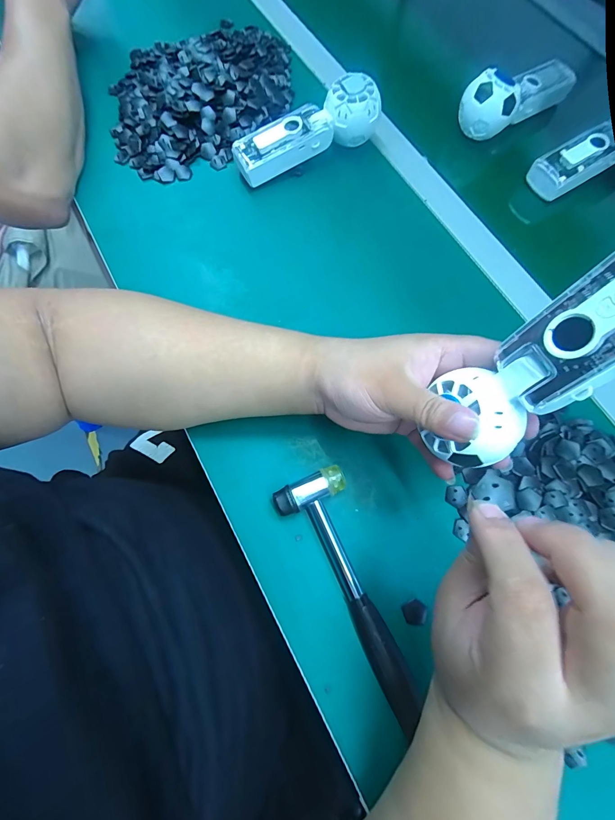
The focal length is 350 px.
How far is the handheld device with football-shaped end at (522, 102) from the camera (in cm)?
42.3
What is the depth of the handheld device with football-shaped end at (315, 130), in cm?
39.4
